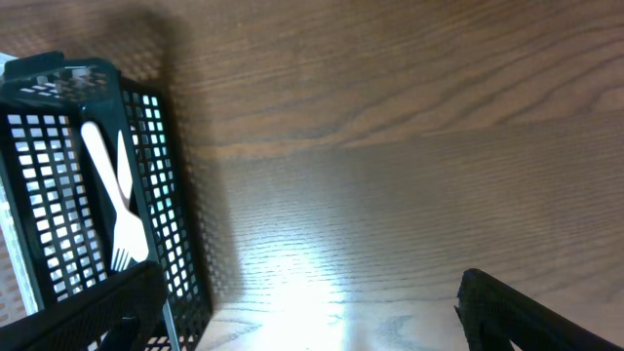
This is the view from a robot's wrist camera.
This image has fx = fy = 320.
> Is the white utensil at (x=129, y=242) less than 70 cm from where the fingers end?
yes
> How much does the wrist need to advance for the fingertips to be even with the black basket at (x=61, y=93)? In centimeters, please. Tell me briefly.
Looks like 22.3 cm.
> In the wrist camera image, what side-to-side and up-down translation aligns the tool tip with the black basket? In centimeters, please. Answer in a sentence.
Move the gripper 23.1 cm to the left and 1.9 cm up.
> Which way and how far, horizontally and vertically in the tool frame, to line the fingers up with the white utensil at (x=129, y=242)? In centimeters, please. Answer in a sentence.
The sideways and vertical offset from the gripper's axis to the white utensil at (x=129, y=242) is 19.5 cm to the left and 13.6 cm down.
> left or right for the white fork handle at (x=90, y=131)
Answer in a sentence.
It's left for the white fork handle at (x=90, y=131).
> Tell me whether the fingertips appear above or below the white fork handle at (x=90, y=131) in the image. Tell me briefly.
The fingertips appear below the white fork handle at (x=90, y=131) in the image.
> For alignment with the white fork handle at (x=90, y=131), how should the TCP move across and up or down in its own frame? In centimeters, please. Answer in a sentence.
The sideways and vertical offset from the gripper's axis to the white fork handle at (x=90, y=131) is 23.4 cm to the left and 2.5 cm down.
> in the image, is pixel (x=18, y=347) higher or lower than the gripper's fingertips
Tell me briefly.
In the image, pixel (x=18, y=347) appears lower than the gripper's fingertips.
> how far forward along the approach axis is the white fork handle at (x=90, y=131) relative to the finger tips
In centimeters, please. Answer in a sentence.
It's 24.9 cm.
